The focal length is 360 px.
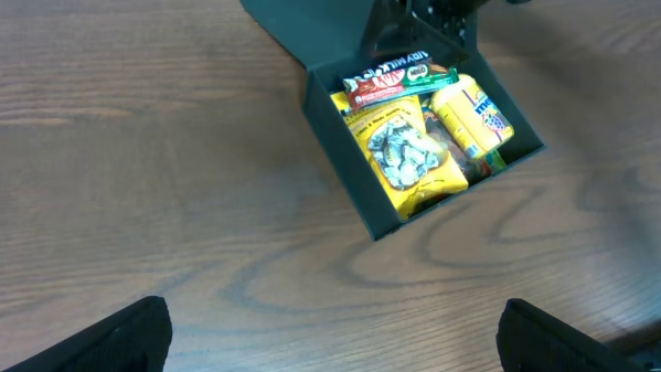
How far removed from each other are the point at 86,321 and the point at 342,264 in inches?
9.83

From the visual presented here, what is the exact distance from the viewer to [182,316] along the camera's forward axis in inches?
13.55

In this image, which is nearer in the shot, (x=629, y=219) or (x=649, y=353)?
(x=649, y=353)

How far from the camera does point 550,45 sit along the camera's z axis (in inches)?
21.23

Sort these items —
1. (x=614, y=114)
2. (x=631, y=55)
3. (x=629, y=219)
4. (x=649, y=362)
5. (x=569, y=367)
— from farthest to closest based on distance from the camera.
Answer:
(x=631, y=55) > (x=614, y=114) > (x=629, y=219) > (x=649, y=362) > (x=569, y=367)

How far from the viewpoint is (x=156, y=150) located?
1.274ft

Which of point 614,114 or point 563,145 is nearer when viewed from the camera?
point 563,145

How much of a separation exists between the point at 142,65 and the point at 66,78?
0.080 m

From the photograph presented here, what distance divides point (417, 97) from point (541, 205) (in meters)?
0.215

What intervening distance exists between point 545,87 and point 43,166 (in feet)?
2.078

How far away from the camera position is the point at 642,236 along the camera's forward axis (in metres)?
0.463

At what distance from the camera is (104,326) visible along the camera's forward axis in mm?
73

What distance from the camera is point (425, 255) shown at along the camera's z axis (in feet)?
1.325

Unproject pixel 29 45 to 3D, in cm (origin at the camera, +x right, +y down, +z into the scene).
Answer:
(-33.8, -15.7, 40.0)

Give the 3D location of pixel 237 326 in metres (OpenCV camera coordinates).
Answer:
(-0.091, 0.138, 0.350)

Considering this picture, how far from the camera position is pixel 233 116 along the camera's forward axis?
0.416m

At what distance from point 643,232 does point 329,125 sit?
1.443 feet

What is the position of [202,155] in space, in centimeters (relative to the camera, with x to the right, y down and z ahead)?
(-14.1, -3.4, 39.5)

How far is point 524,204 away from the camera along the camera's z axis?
447 mm

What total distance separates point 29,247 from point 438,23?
16.27 inches

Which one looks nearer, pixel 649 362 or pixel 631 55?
pixel 649 362

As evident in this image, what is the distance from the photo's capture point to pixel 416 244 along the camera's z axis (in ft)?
1.331

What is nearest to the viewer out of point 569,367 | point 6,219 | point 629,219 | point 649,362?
point 569,367
